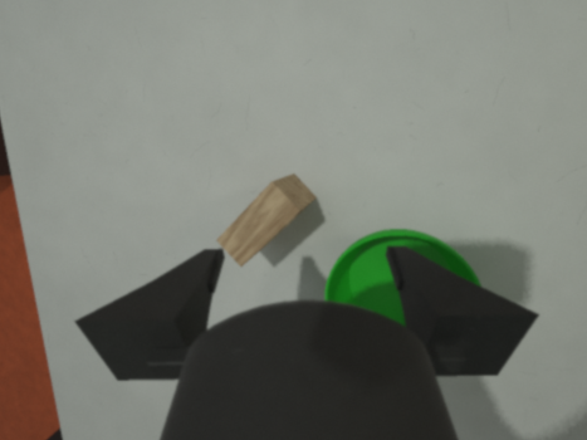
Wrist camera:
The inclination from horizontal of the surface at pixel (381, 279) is 0 deg.
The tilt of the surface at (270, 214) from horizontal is 0 deg.
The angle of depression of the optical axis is 67 deg.
